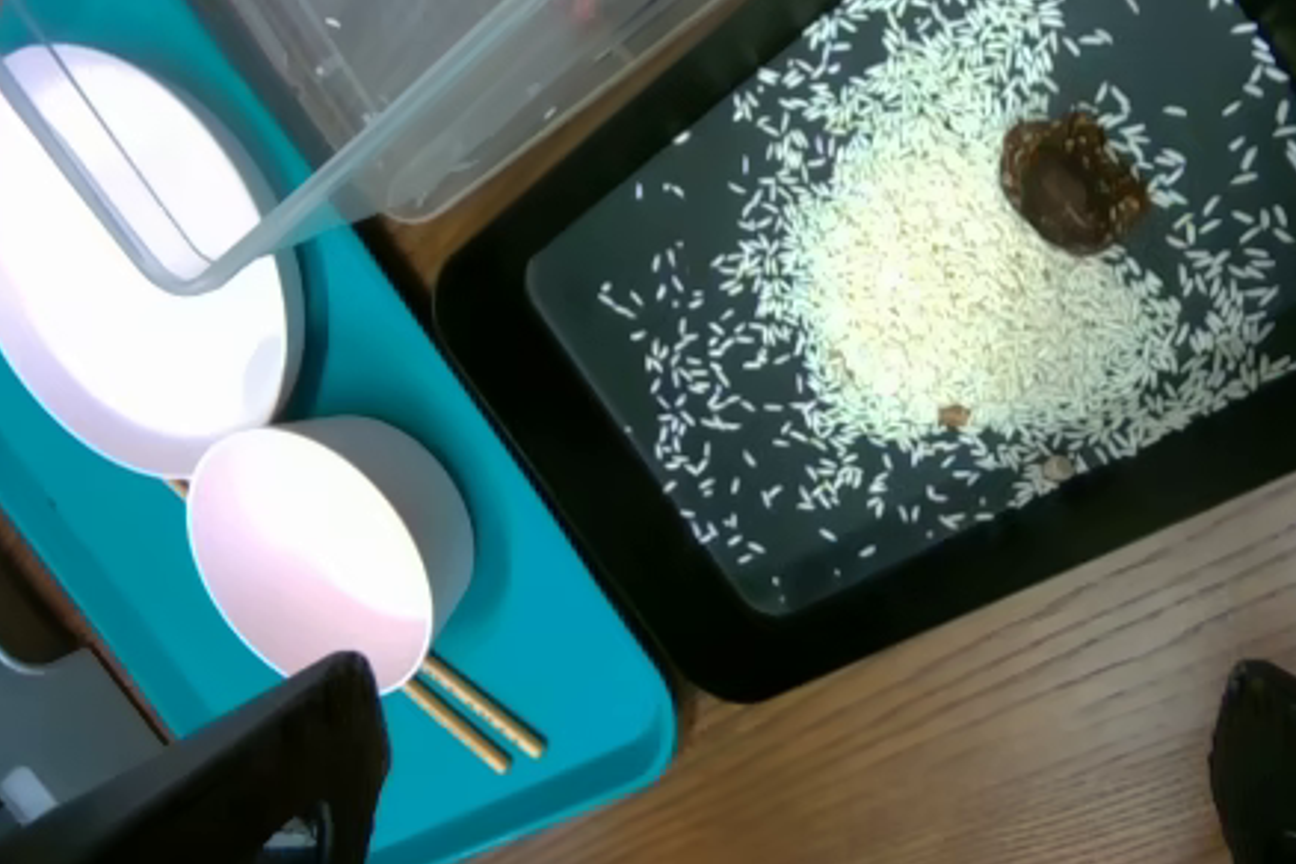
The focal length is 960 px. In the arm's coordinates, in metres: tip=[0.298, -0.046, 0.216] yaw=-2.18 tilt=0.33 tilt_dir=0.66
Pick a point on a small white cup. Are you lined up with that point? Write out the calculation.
Small white cup: at (332, 525)
Going straight down, the gripper lands at: (1022, 247)
Offset right in the image ≈ -0.283 m
Offset up in the image ≈ -0.143 m
Image right, in the arm's axes = (cos(yaw), sin(yaw)) = (cos(-2.18), sin(-2.18)) = (-0.572, -0.820)
Image up, in the arm's axes = (-sin(yaw), cos(yaw)) = (0.820, -0.572)
Move = offset right · image right + offset up · image up = -0.283 · (-0.572, -0.820) + (-0.143) · (0.820, -0.572) = (0.045, 0.314) m
Target = tip + move = (0.298, -0.046) + (0.045, 0.314) = (0.343, 0.268) m
Distance to move = √(0.045² + 0.314²) = 0.317 m
Lined up (within 0.02 m)? 0.317 ≥ 0.02, so no
